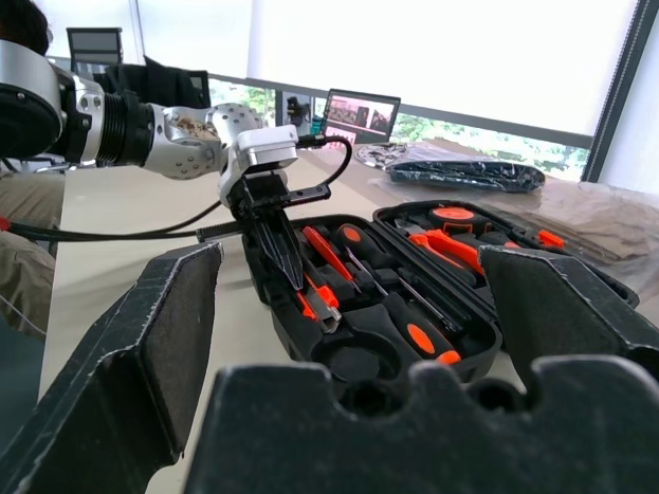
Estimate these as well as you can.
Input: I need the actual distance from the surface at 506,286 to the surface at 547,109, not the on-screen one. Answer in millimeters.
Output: 1010
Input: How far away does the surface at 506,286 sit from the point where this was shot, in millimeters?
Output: 92
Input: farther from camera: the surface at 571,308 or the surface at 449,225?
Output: surface at 449,225
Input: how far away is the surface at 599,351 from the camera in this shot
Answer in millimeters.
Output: 63
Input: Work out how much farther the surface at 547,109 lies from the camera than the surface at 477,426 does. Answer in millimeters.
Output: 892
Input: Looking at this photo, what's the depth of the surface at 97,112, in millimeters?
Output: 312
